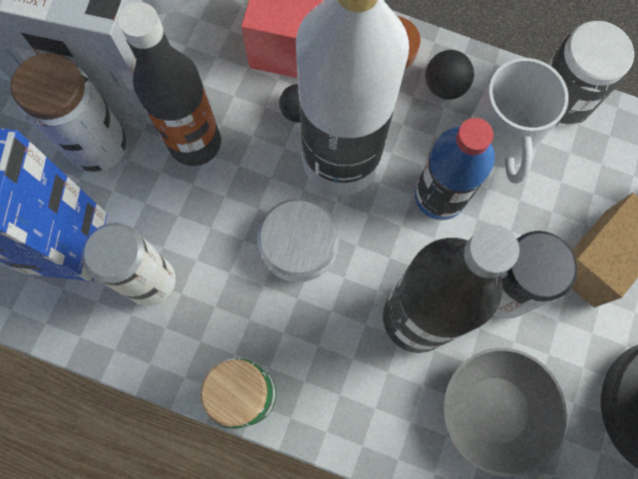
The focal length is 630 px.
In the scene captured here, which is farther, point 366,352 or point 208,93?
point 208,93

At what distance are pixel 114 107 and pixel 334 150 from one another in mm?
271

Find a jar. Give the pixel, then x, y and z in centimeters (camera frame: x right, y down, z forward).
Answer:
[591, 67], at (27.6, -17.4, 62.2)

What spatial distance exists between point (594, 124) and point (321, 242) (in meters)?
0.36

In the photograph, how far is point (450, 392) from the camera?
0.62 meters

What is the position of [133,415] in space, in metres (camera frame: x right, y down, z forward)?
(-0.398, 0.378, 1.372)

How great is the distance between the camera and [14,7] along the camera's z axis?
0.55 m

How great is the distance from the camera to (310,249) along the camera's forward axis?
64.9cm

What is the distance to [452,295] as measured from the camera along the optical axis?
44.3 cm

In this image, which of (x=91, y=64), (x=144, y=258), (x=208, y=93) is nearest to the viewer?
(x=144, y=258)

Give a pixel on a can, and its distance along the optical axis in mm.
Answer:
(128, 263), 544 mm

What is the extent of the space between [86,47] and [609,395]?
0.60 metres

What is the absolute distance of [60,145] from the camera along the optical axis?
633 millimetres

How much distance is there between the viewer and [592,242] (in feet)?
2.03

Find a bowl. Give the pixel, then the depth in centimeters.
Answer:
(505,412), 63.7 centimeters

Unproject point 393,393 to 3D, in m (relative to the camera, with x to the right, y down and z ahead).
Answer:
(0.077, 0.159, 0.646)

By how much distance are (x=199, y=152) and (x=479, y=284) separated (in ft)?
1.24

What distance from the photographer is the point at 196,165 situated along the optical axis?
70.8cm

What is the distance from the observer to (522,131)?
619mm

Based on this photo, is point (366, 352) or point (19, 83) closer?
point (19, 83)
